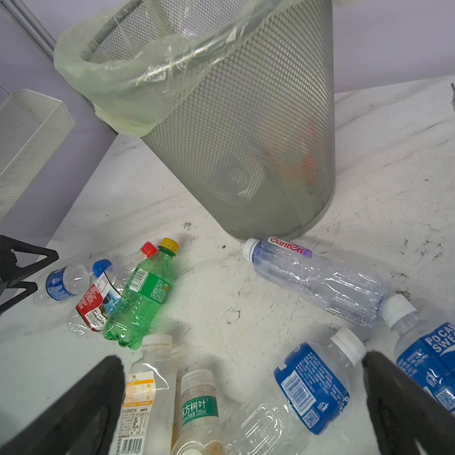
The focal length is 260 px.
Query: how far till the fingertips are even with the Ganten bottle at <317, 276>
Give it in inches. Digits only.
Result: 6.8
Query: Which way is the Ganten bottle at <317, 276> from the fingertips, left or right, and how far (inches)? Digits only. Use signs: + is right.
Result: 3.6
